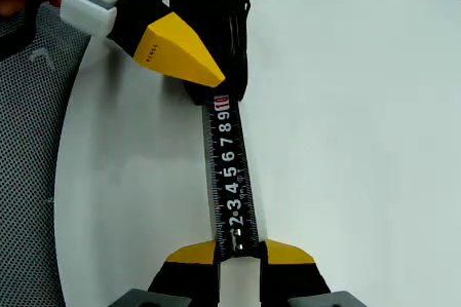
The black tape measure measures 23 millimetres across.
Seen from the camera, the black tape measure lies at a depth of 108 millimetres.
